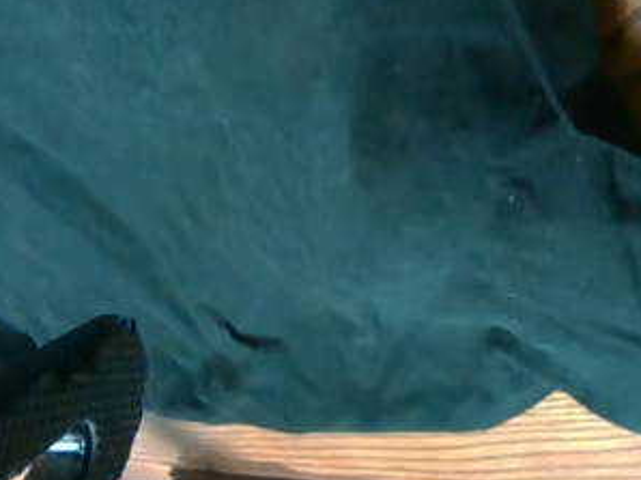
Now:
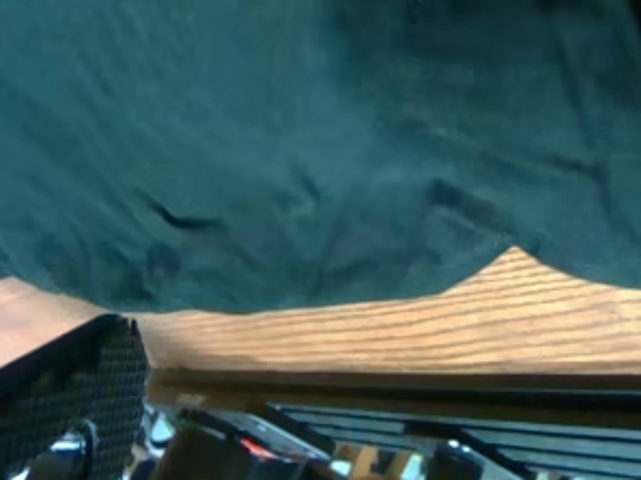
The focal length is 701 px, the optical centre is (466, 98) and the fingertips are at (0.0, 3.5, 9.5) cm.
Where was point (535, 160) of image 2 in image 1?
[596, 330]
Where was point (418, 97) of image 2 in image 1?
[495, 268]
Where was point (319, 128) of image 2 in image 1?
[400, 282]
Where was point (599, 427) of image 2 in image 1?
out of view
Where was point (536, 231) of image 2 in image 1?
[589, 384]
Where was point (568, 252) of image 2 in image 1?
[618, 407]
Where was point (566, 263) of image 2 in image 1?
[615, 416]
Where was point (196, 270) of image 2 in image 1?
[253, 386]
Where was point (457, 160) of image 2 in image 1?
[521, 318]
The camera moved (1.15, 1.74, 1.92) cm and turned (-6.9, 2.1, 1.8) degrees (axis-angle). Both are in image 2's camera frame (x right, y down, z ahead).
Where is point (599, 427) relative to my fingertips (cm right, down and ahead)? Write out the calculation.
Same point in image 1: out of view, so can't triangulate
Estimated depth ≈ 24.6 cm
Right of the camera = (x - centre x) × depth / focal length = (599 - 466) × 24.6 / 701 = 4.7 cm
Down from the camera = (y - centre y) × depth / focal length = (427 - 98) × 24.6 / 701 = 11.5 cm
From the fingertips = (right, down, depth) - fingertips = (4.7, 11.5, 24.6) - (0.0, 3.5, 9.5) = (4.7, 8.0, 15.1) cm
Is that point where the fingertips would close? no
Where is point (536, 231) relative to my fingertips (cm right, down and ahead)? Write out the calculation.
Same point in image 1: (589, 384)
Lens distortion: small
Without the rotation = (589, 384) rotated by (6.9, -2.1, -1.8) degrees = (566, 285)
Parallax in y = 285 - 231 = 54 px
Pixels from centre = 285 - 98 = 187 px
Depth = (focal length × move down - pixels from centre × move ahead) / parallax = (701 × 1.74 - 187 × 1.92) / 54 = (1219.74 - 359.04) / 54 = 860.7 / 54 = 15.9 cm
Right of the camera = (x - centre x) × depth / focal length = (536 - 466) × 15.9 / 701 = 1.6 cm
Down from the camera = (y - centre y) × depth / focal length = (231 - 98) × 15.9 / 701 = 3.0 cm
From the fingertips = (right, down, depth) - fingertips = (1.6, 3.0, 15.9) - (0.0, 3.5, 9.5) = (1.6, -0.5, 6.4) cm
Is that point where the fingertips would close? no
